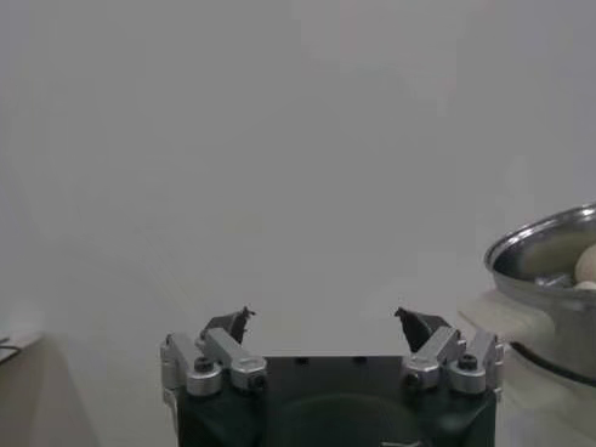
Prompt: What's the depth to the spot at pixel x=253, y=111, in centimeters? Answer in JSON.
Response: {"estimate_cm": 61.8}

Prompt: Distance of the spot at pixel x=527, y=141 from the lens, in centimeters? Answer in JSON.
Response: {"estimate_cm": 63.2}

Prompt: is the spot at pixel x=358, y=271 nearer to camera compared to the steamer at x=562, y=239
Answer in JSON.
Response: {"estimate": false}

